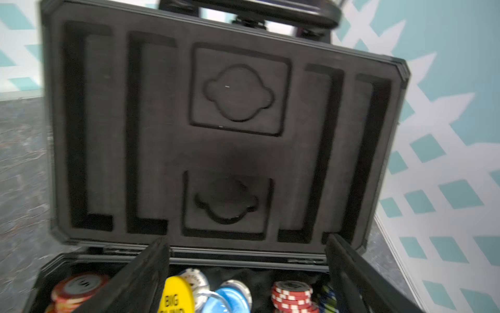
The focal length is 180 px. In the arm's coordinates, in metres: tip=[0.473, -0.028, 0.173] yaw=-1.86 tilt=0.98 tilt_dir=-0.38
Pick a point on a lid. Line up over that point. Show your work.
Lid: at (221, 132)
Going straight down, the gripper lands at: (232, 254)
Error right in the image: about -0.020 m
Error up in the image: about 0.095 m
Image right, in the arm's axes = (cos(yaw), sin(yaw)) = (cos(-1.86), sin(-1.86)) = (-0.285, -0.958)
Image up, in the arm's axes = (-sin(yaw), cos(yaw)) = (0.958, -0.285)
Move = error right * image right + error up * image up = -0.020 * (-0.285, -0.958) + 0.095 * (0.958, -0.285) = (0.097, -0.008) m
Goal = tip + move = (0.473, -0.028) + (0.097, -0.008) = (0.570, -0.036) m
Length of the move = sqrt(0.097^2 + (-0.008)^2) = 0.097 m
Already lined up (within 0.02 m)? 0.097 >= 0.02, so no
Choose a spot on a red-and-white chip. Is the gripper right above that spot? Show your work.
Red-and-white chip: at (73, 290)
Going straight down, the gripper lands at: (232, 254)
Error right in the image: about -0.142 m
Error up in the image: about -0.029 m
Image right, in the arm's axes = (cos(yaw), sin(yaw)) = (cos(-1.86), sin(-1.86)) = (-0.285, -0.958)
Image up, in the arm's axes = (-sin(yaw), cos(yaw)) = (0.958, -0.285)
Move = error right * image right + error up * image up = -0.142 * (-0.285, -0.958) + (-0.029) * (0.958, -0.285) = (0.013, 0.144) m
Goal = tip + move = (0.473, -0.028) + (0.013, 0.144) = (0.486, 0.116) m
Length of the move = sqrt(0.013^2 + 0.144^2) = 0.145 m
Lined up (within 0.02 m)? 0.145 >= 0.02, so no
